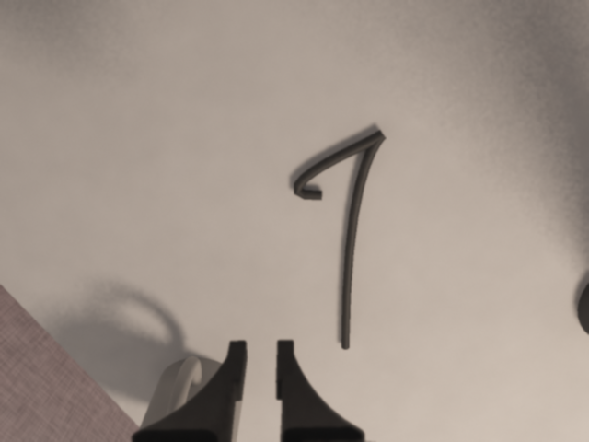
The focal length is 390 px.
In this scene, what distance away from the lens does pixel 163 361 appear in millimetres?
321

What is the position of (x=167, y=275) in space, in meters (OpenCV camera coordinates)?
(-0.094, 0.040, 0.286)

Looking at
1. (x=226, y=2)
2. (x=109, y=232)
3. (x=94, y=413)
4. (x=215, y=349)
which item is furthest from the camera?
(x=94, y=413)

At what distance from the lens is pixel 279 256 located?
279 millimetres

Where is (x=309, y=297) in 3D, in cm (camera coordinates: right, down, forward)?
(1.2, 5.8, 29.4)

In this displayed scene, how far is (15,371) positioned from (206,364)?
395mm

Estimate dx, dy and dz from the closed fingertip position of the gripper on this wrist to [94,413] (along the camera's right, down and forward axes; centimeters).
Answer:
(-30.8, 26.1, 47.8)

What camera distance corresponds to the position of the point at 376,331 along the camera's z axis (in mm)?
306

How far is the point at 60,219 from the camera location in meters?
0.27

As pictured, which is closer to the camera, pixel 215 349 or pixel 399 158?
pixel 399 158

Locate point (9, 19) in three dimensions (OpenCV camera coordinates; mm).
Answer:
(-159, -112, 216)

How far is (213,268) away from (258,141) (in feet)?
0.33

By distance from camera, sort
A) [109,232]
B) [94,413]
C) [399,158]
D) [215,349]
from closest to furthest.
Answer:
1. [399,158]
2. [109,232]
3. [215,349]
4. [94,413]

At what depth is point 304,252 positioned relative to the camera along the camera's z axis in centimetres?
27.7

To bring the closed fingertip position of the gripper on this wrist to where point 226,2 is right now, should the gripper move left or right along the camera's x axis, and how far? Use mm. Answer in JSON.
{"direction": "left", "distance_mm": 25}

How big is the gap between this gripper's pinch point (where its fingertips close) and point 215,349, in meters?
0.19

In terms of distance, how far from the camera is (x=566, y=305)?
0.969 feet

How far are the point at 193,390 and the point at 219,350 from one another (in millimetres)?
37

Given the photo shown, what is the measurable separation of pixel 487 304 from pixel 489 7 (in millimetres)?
202

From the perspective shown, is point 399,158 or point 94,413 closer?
point 399,158

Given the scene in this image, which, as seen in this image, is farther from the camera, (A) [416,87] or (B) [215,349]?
(B) [215,349]

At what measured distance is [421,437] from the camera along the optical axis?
1.174 feet

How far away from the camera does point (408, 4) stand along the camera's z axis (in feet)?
0.70

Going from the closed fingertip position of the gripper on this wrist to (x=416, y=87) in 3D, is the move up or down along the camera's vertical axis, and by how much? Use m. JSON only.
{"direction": "up", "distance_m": 0.127}

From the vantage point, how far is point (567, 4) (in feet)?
0.70

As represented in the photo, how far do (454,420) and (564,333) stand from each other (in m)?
0.12

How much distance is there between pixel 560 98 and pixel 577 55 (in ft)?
0.08
